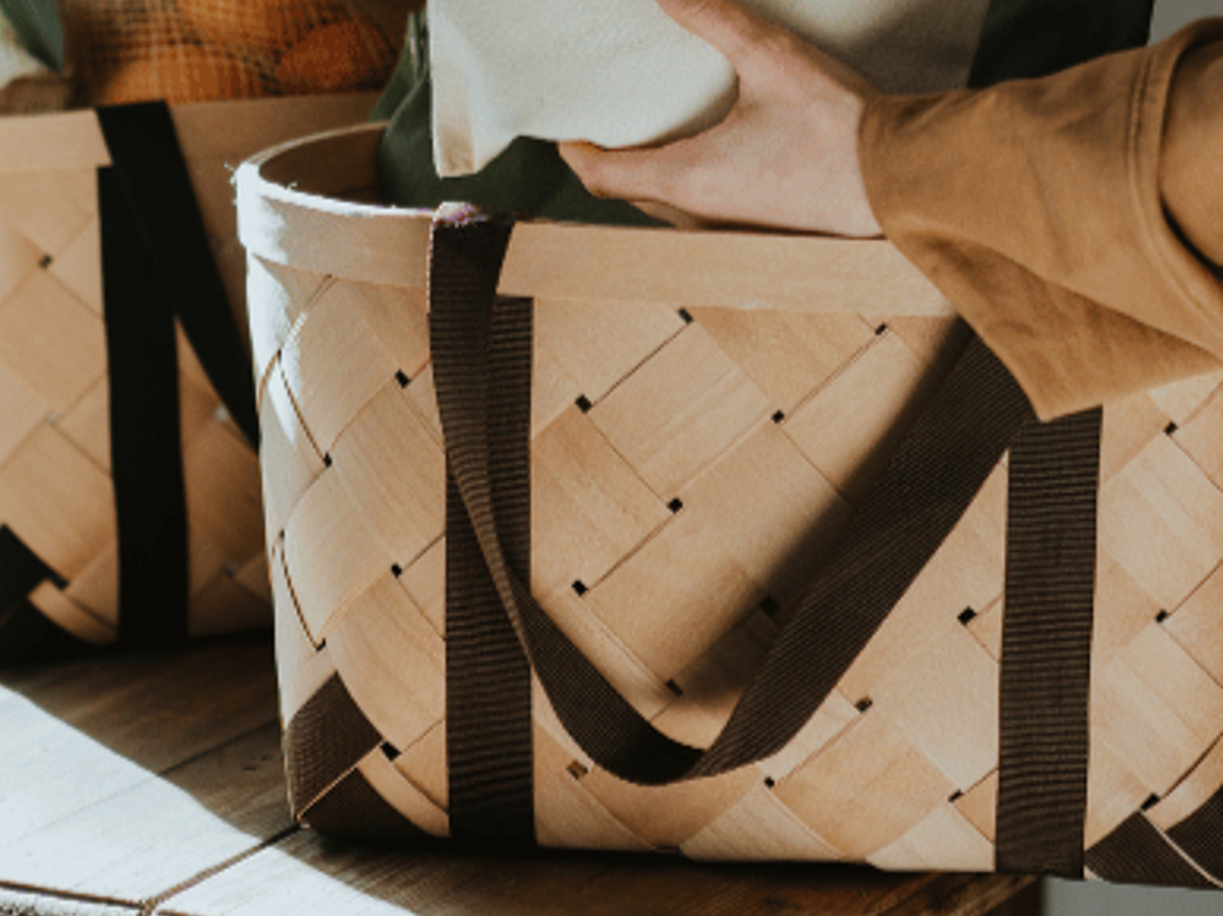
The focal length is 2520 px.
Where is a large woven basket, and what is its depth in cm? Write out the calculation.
Location: (55, 361)
Edge pixels: (4, 121), (112, 639)
Span in pixels = sqrt((112 - 4)^2 + (639 - 121)^2) = 529 px
Physical span ≈ 23.6 cm
Distance from the camera = focal length * physical span / span in pixels = 2520 * 23.6 / 529 = 112.4 cm
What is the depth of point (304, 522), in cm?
97.2
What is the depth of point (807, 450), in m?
0.916
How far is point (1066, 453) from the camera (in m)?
0.909
